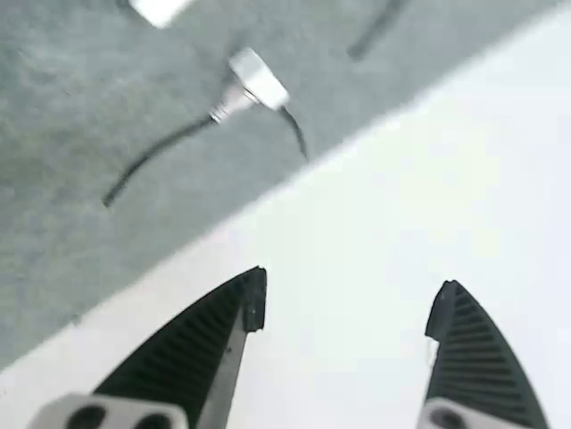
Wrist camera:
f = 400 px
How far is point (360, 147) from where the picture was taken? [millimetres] 501 mm
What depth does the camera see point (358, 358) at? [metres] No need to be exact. 0.42 m
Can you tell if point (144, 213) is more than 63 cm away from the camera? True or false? False
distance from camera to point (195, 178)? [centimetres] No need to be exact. 40 cm
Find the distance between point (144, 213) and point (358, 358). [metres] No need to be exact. 0.26 m
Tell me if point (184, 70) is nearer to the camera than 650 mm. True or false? True
